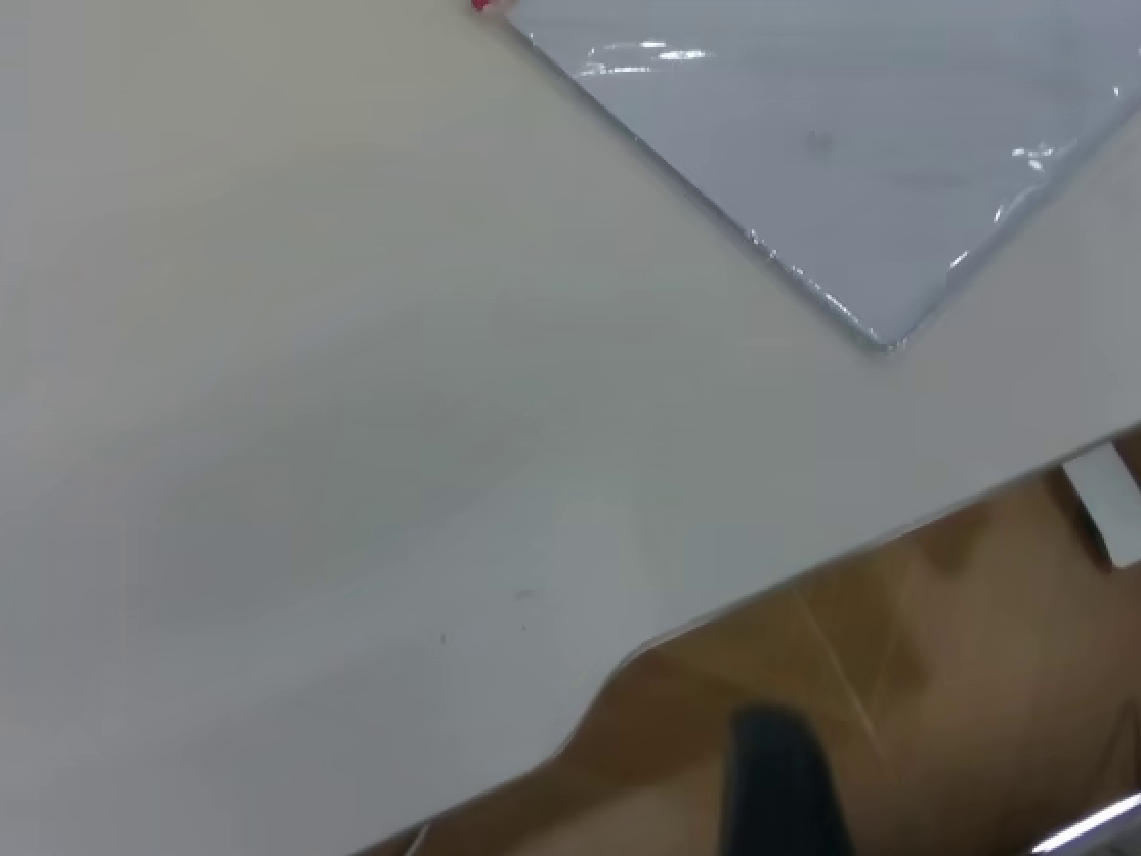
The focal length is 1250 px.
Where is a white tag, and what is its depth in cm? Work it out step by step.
Position in the image: (1115, 506)
Edge pixels: (1093, 517), (1140, 492)
Span in the image = sqrt((1140 - 1093)**2 + (517 - 492)**2) = 53 px
Real span ~ 6.1 cm
Depth = focal length * real span / span in the image = 1250 * 6.1 / 53 = 143.9 cm
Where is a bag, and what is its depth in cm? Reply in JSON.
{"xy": [861, 146], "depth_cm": 53.5}
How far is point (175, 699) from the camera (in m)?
0.457
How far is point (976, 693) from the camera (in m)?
1.370
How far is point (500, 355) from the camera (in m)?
0.502
